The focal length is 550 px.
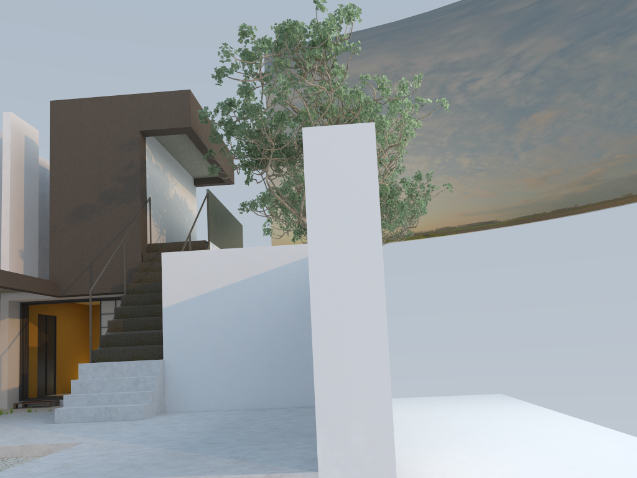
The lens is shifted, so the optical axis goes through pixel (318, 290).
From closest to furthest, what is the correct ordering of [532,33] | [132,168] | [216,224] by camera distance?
[132,168] < [216,224] < [532,33]

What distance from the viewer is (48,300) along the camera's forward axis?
10756 mm

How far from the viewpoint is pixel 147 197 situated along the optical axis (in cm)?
1052

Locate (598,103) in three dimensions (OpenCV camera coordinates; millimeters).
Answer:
(8958, -6018, 17595)

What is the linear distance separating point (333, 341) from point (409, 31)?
69.7ft

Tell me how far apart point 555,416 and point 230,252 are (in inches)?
284

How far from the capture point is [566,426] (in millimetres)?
9506

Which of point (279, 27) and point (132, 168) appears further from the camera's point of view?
point (132, 168)

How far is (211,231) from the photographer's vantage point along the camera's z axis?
34.9ft

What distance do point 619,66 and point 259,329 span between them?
15889 millimetres

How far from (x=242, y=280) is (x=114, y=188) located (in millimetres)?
4126

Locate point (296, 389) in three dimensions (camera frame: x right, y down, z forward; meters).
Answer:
(-0.30, 1.35, 7.50)

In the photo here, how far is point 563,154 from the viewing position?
1830 cm

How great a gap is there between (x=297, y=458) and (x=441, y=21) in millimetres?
21248

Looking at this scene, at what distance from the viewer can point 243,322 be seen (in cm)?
764

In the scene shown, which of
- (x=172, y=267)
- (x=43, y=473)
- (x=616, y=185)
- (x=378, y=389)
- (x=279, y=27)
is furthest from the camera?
(x=616, y=185)

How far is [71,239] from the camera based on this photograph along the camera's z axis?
10.2m

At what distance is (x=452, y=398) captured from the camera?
15347mm

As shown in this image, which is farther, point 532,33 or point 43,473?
point 532,33

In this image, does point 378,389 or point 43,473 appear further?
point 43,473

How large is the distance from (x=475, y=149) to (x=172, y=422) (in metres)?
16.9

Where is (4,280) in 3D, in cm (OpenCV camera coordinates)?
(-491, -17, 860)

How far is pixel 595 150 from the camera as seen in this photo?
17.6 meters
